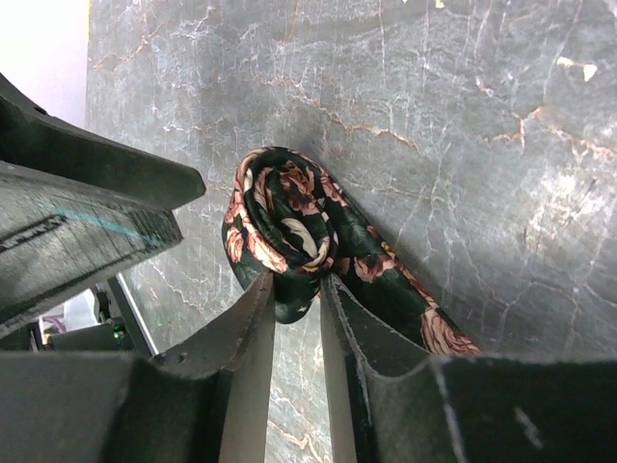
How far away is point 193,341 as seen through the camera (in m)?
0.09

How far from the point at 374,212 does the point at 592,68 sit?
0.07 meters

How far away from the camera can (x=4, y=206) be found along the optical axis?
0.404ft

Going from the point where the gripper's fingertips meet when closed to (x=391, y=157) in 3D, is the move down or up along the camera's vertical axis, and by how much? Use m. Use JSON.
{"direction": "up", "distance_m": 0.042}

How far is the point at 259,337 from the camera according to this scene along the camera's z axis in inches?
3.77

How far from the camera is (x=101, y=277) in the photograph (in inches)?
5.31

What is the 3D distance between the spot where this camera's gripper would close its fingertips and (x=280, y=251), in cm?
1.4

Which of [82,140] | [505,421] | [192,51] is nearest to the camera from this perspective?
[505,421]

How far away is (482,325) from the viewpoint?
0.394 feet

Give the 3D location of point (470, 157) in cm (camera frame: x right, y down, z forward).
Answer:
(4.6, -2.1, 11.8)

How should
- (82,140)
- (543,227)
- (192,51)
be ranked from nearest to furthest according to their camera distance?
(543,227), (82,140), (192,51)

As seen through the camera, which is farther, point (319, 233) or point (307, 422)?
point (307, 422)

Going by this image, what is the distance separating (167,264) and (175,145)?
0.296 feet

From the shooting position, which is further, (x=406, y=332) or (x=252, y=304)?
(x=406, y=332)

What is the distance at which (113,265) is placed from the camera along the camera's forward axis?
0.14 m

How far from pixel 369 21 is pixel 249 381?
122 mm

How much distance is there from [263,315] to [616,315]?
0.08 m

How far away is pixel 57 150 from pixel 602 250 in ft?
0.67

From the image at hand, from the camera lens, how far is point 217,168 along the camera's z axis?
9.22 inches

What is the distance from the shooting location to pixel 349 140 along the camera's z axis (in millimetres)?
154

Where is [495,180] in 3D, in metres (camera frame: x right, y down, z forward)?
(0.051, -0.014, 0.114)

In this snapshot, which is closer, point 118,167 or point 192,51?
point 118,167

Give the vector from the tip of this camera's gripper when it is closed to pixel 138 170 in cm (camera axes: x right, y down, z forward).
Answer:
(-7.4, -4.5, 4.1)

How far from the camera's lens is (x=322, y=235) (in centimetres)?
14.7

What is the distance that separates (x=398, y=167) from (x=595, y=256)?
0.201 feet

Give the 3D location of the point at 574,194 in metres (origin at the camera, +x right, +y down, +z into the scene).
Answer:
(0.063, -0.009, 0.099)

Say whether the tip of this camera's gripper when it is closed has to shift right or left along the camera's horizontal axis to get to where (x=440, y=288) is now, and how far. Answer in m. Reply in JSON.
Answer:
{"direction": "right", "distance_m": 0.045}
